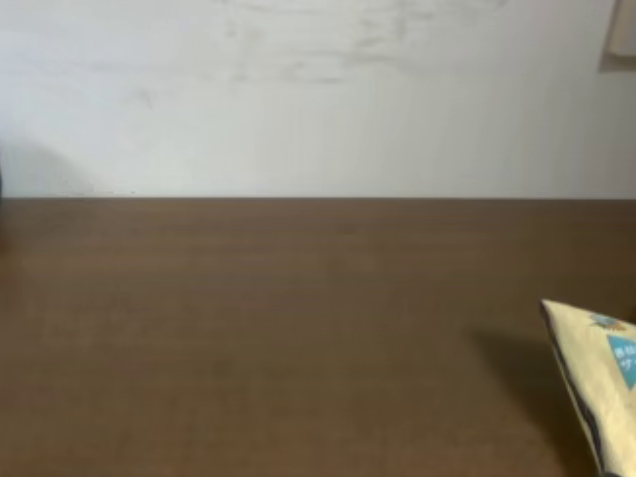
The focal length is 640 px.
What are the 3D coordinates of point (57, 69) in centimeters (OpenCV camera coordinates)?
(-23.7, -15.4, 56.7)

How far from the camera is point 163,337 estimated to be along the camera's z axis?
16.37 inches

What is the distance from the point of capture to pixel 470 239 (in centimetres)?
57.3

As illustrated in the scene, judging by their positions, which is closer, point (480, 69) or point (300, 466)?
point (300, 466)

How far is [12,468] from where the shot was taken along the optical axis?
12.01 inches

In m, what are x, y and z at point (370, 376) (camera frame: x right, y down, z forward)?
(0.032, 0.085, 0.390)

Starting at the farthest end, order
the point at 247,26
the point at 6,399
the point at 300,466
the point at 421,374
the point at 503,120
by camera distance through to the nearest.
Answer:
the point at 503,120 → the point at 247,26 → the point at 421,374 → the point at 6,399 → the point at 300,466

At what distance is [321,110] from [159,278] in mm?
234

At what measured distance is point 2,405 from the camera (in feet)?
1.13

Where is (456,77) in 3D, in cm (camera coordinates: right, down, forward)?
(12.7, -14.8, 60.7)

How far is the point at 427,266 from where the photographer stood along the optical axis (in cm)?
52.0

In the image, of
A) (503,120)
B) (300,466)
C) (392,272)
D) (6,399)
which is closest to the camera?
(300,466)

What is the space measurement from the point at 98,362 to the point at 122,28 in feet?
1.04

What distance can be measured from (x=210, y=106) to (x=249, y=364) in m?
0.29

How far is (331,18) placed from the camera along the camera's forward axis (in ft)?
1.88

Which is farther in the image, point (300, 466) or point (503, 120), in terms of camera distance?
point (503, 120)

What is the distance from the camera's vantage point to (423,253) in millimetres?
541

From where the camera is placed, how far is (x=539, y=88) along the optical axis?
61.8cm

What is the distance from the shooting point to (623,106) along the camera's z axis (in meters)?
0.63

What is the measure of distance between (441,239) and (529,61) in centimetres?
18.7

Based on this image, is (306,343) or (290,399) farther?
(306,343)

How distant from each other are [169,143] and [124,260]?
150 millimetres

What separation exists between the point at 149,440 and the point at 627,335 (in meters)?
0.26
